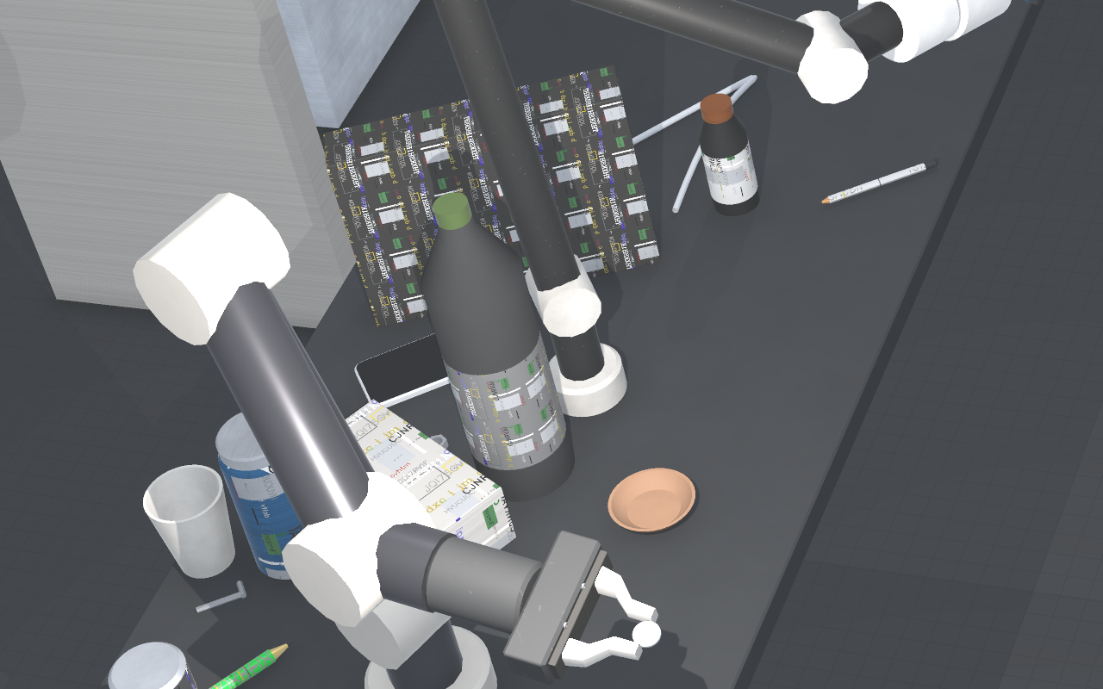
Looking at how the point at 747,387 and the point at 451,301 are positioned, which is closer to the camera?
the point at 451,301

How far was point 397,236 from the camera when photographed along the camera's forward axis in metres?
3.047

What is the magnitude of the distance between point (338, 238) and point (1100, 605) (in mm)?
1120

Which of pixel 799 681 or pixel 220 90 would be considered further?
pixel 220 90

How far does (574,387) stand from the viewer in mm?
2942

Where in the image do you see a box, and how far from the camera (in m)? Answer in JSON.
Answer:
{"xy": [453, 157], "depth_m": 2.995}

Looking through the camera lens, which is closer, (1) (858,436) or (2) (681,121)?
(2) (681,121)

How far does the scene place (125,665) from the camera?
2.670m

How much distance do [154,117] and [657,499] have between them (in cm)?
146.2

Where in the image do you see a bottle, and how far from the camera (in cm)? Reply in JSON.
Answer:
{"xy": [727, 158], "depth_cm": 308.4}

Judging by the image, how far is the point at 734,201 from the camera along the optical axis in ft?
10.232

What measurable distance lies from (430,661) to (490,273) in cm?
33.2

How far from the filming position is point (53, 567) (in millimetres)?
4057

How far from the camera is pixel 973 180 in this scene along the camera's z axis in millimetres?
4250

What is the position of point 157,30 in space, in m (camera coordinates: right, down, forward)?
(-0.486, -0.387, 4.011)

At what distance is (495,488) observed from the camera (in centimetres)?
282.2

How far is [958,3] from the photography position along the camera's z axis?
8.897 feet

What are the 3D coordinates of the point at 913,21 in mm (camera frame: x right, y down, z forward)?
(299, -266, 2685)

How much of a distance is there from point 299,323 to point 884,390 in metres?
0.807
